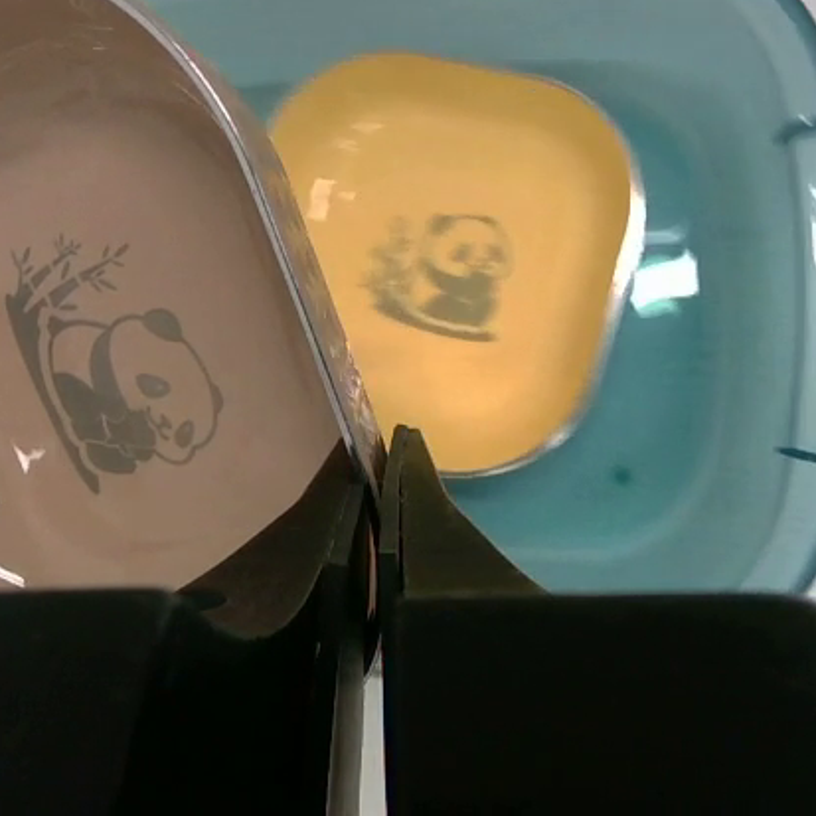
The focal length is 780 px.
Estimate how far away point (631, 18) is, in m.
0.28
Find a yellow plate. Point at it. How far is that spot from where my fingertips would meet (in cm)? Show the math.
Where the fingertips would meet: pixel (385, 448), depth ≈ 14.9 cm
Yellow plate: pixel (469, 194), depth ≈ 29.7 cm
Ahead = object depth − fingertip depth = 29.7 − 14.9 = 14.8 cm
Right of the fingertips ≈ 2.7 cm
Down from the fingertips ≈ -7.7 cm
Distance = √(ahead² + right² + down²) = √(14.8² + 2.7² + (-7.7)²) = 16.9 cm
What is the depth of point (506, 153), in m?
0.29
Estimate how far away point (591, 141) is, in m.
0.27
